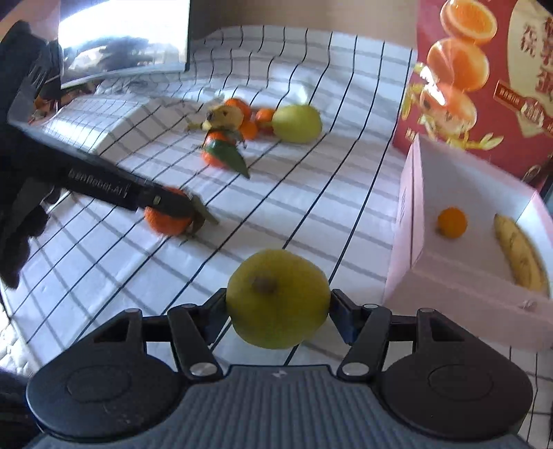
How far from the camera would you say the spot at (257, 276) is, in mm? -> 108
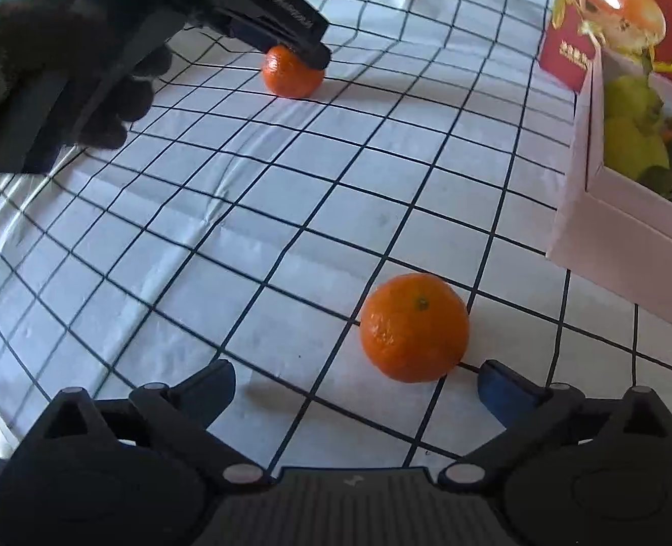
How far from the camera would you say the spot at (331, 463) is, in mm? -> 133
